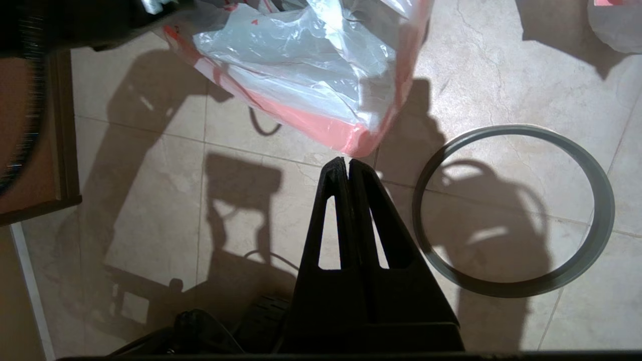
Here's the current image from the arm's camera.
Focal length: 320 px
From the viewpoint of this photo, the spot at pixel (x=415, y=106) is 0.47 m away.
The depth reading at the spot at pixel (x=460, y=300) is 0.51 m.
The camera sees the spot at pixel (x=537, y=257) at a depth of 0.46 m.
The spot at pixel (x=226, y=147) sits 0.57 m from the camera.
